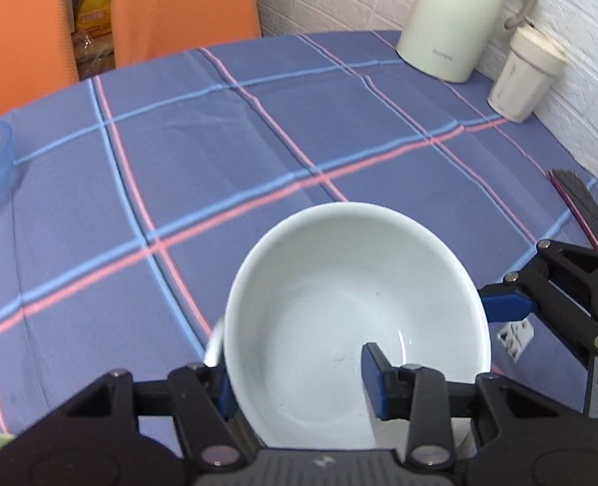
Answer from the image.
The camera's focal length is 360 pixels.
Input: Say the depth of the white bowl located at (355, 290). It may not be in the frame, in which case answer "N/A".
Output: 15.4 cm
